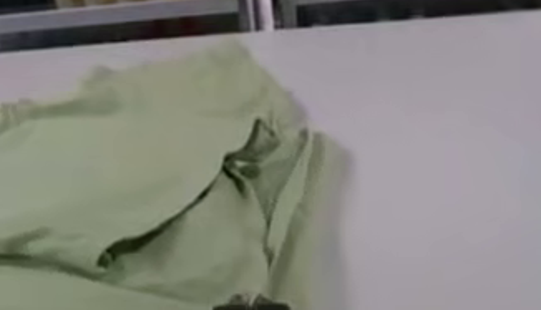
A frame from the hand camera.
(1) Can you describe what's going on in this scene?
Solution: A piece of light green fabric, probably a garment, lies rumpled on a pale, smooth surface. It has folds and an opening with dark shadows inside. Part of a metallic frame or shelf shows along the top, and dark gripper tips peek in at the bottom.
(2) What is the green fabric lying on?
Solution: A pale, flat tabletop
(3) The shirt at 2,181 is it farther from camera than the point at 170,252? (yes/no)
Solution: yes
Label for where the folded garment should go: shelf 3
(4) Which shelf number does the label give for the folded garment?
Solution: The label says the folded garment should go on shelf 3.
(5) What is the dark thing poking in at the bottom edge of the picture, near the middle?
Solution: The tips of the gripper
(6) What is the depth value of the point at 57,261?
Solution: about 30.1 cm
